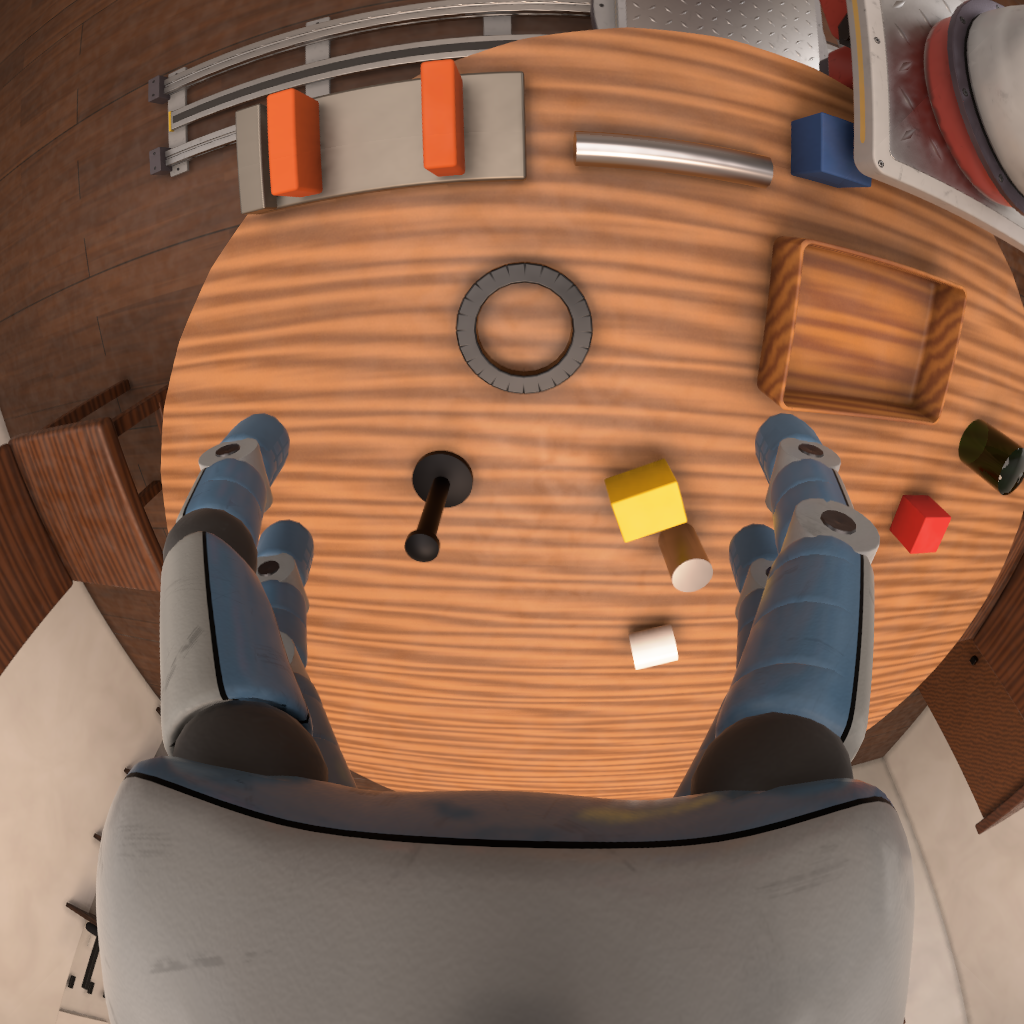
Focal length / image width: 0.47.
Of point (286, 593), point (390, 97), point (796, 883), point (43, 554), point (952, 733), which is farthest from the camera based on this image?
point (952, 733)

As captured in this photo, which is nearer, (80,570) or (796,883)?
(796,883)

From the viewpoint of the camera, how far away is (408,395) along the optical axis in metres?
0.401

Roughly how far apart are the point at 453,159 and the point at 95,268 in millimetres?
1472

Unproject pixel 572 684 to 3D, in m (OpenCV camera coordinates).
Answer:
(0.079, 0.225, 0.602)

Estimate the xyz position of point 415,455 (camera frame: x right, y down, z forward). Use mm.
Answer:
(-88, -51, 432)

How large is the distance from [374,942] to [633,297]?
1.305 ft

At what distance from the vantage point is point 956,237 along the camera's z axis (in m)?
0.275

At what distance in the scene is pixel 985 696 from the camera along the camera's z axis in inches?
44.29

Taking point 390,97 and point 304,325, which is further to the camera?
point 304,325

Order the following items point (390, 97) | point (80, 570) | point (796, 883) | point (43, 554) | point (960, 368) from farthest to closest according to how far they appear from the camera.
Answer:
point (80, 570) → point (43, 554) → point (960, 368) → point (390, 97) → point (796, 883)

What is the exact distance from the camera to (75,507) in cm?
80.9

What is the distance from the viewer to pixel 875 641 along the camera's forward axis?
56.7cm

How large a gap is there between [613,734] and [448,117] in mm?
757

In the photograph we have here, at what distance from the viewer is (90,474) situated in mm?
760

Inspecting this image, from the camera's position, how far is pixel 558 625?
0.542 metres

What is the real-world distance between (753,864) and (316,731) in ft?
0.267

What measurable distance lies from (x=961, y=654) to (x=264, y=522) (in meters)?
2.326

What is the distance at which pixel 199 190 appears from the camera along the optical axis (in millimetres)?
857

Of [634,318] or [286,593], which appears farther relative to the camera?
[634,318]

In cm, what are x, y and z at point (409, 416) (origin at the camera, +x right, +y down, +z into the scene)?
(-9.0, -8.3, 41.1)

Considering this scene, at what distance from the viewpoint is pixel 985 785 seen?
994mm

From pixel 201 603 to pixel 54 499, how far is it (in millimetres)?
1297
